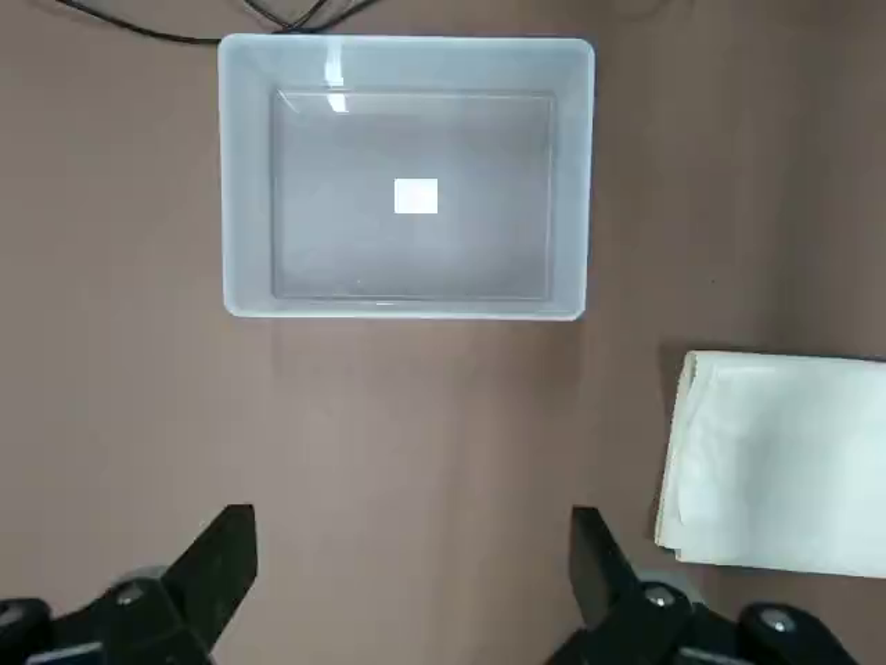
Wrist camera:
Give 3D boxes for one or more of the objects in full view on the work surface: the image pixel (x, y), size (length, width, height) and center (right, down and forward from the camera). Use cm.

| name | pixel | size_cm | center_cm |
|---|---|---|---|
| clear plastic bin | [442, 178] | [32.8, 24.5, 9.1] | [-3.4, -13.9, 52.3] |

